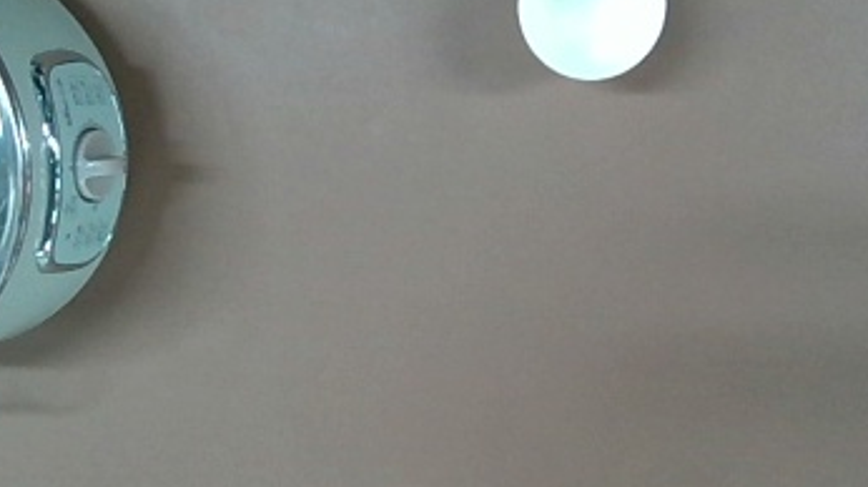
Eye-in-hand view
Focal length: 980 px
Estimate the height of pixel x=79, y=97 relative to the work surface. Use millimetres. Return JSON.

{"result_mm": 83}

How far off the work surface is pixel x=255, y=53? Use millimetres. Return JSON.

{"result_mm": 0}

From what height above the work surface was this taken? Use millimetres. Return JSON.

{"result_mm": 608}

